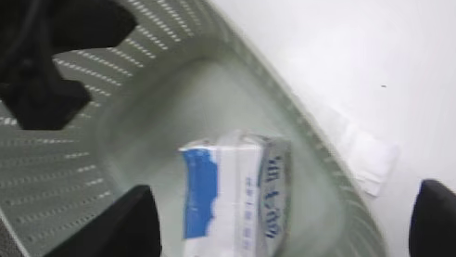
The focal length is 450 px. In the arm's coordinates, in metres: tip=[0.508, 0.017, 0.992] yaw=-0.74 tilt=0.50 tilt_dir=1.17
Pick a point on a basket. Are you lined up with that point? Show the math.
Basket: pixel (299, 156)
Spot straight below the gripper: (335, 170)
Error right in the picture: about -0.027 m
Error up in the picture: about 0.010 m
Picture right, in the arm's axes = (cos(yaw), sin(yaw)) = (cos(-0.74), sin(-0.74)) = (0.738, -0.674)
Picture up, in the arm's axes = (-sin(yaw), cos(yaw)) = (0.674, 0.738)
Move = error right * picture right + error up * picture up = -0.027 * (0.738, -0.674) + 0.010 * (0.674, 0.738) = (-0.013, 0.026) m
New position = tip + move = (0.508, 0.017) + (-0.013, 0.026) = (0.495, 0.043) m
Distance to move = sqrt((-0.013)^2 + 0.026^2) = 0.029 m
Lined up (within 0.02 m)? 0.029 >= 0.02, so no
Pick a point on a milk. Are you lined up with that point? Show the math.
Milk: pixel (234, 212)
Spot straight below the gripper: (335, 170)
Error right in the picture: about -0.050 m
Error up in the picture: about -0.018 m
Picture right, in the arm's axes = (cos(yaw), sin(yaw)) = (cos(-0.74), sin(-0.74)) = (0.738, -0.674)
Picture up, in the arm's axes = (-sin(yaw), cos(yaw)) = (0.674, 0.738)
Move = error right * picture right + error up * picture up = -0.050 * (0.738, -0.674) + (-0.018) * (0.674, 0.738) = (-0.049, 0.020) m
New position = tip + move = (0.508, 0.017) + (-0.049, 0.020) = (0.459, 0.037) m
Distance to move = sqrt((-0.049)^2 + 0.020^2) = 0.053 m
Lined up (within 0.02 m)? 0.053 >= 0.02, so no
